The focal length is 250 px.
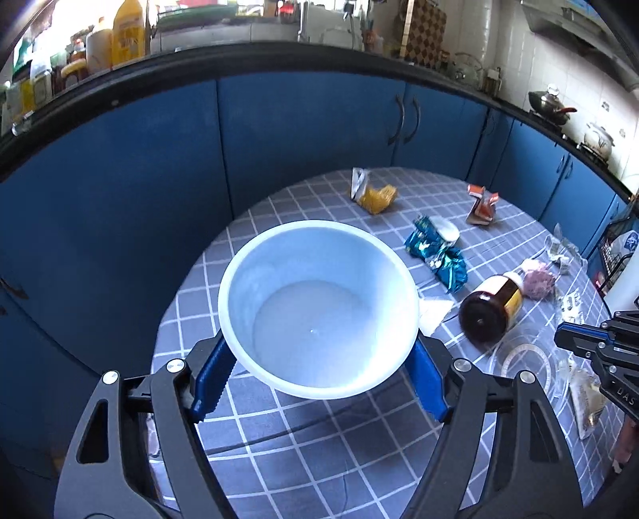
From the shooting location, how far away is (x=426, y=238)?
204 millimetres

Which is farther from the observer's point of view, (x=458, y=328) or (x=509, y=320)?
(x=458, y=328)

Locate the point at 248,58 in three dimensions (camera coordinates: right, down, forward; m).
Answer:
(-0.078, -0.221, 0.200)

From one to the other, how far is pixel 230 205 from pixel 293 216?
0.118 metres

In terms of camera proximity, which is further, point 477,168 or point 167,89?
point 477,168

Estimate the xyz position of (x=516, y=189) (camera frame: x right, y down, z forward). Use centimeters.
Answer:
(113.5, -39.2, 103.1)

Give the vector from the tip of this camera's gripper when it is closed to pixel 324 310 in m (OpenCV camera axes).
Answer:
(0.003, -0.006, 0.004)

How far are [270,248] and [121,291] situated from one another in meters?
0.277

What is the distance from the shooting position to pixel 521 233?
277mm

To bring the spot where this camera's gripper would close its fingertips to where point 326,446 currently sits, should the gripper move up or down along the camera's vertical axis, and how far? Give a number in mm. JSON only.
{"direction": "down", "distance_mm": 71}

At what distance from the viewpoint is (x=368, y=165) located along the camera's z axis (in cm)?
45.4

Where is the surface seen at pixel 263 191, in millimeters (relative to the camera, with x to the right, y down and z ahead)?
(-78, -95, 337)

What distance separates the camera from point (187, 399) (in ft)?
0.204

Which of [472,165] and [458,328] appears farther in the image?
[472,165]

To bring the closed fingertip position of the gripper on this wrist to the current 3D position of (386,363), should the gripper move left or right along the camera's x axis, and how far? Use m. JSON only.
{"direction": "right", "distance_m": 0.026}

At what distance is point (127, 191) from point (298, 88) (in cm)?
24.2

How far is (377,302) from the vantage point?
0.409 feet

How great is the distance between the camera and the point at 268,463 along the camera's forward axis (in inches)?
3.89

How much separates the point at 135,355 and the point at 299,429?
1.226 feet

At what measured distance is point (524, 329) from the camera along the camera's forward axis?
16.5 centimetres

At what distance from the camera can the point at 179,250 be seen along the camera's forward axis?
0.957 feet

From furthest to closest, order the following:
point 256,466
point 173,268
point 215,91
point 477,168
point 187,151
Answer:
point 477,168, point 173,268, point 187,151, point 215,91, point 256,466

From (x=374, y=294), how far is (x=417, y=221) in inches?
4.32

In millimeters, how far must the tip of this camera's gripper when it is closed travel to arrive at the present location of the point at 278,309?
23

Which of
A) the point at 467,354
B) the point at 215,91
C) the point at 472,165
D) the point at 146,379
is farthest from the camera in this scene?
the point at 472,165

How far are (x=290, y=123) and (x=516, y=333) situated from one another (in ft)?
1.165

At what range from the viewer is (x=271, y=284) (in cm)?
13.4
